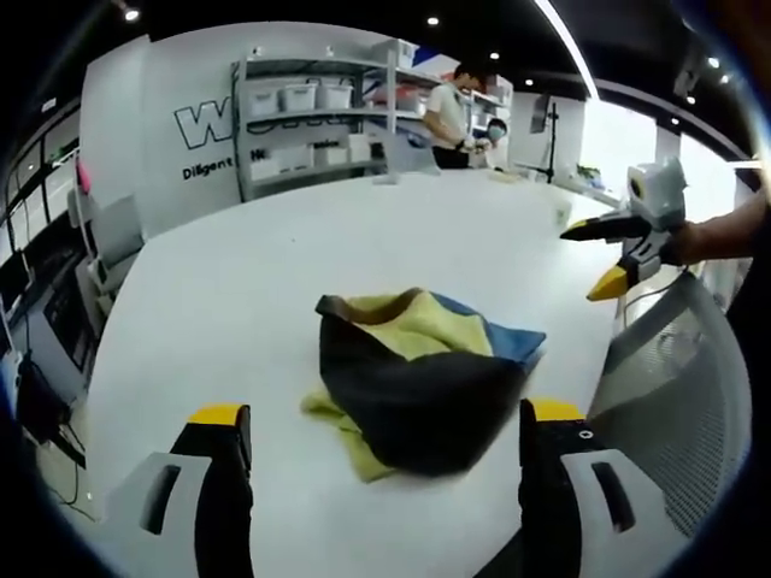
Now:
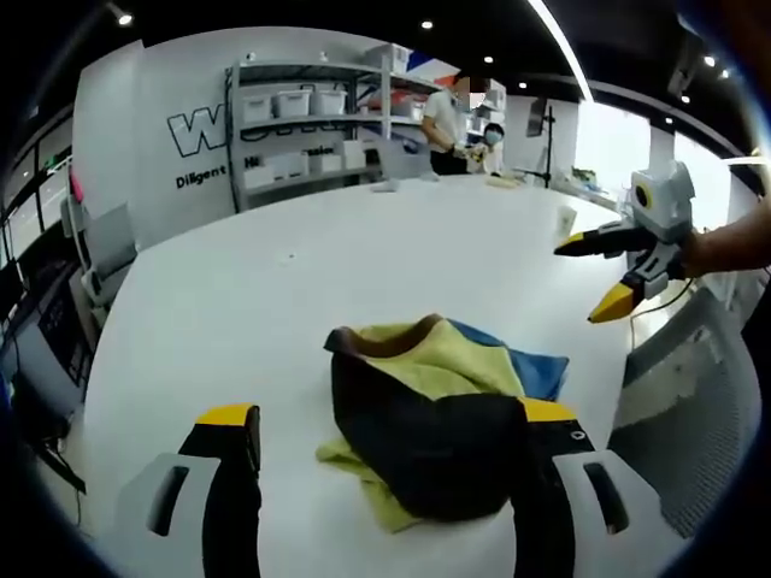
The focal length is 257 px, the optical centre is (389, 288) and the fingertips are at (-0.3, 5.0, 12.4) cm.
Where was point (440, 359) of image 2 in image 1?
[419, 326]
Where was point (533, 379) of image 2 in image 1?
[505, 346]
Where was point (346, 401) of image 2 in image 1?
[330, 356]
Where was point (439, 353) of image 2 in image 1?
[418, 321]
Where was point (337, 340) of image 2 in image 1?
[327, 303]
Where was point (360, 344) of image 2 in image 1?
[348, 311]
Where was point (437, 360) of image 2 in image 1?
[416, 327]
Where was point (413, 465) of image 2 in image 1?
[389, 416]
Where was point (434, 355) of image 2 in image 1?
[413, 323]
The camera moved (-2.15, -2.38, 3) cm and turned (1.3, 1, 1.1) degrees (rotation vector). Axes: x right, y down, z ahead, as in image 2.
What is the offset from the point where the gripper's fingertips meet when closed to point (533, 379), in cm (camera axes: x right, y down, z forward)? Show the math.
Match in image 1: (505, 346)
Lens distortion: too large to triangulate
Depth: about 20.2 cm
Right of the camera: about 13.4 cm
Down from the camera: about 8.6 cm
From the fingertips = (right, down, depth) - fingertips = (13.4, 8.6, 20.2) - (-0.3, 5.0, 12.4) = (13.7, 3.6, 7.8) cm
Would closing now pinch that exact spot? no
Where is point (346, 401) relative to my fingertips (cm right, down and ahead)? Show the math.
Match in image 1: (330, 356)
Lens distortion: too large to triangulate
Depth: about 19.8 cm
Right of the camera: about -3.7 cm
Down from the camera: about 9.5 cm
From the fingertips = (right, down, depth) - fingertips = (-3.7, 9.5, 19.8) - (-0.3, 5.0, 12.4) = (-3.4, 4.5, 7.4) cm
Would closing now pinch that exact spot? no
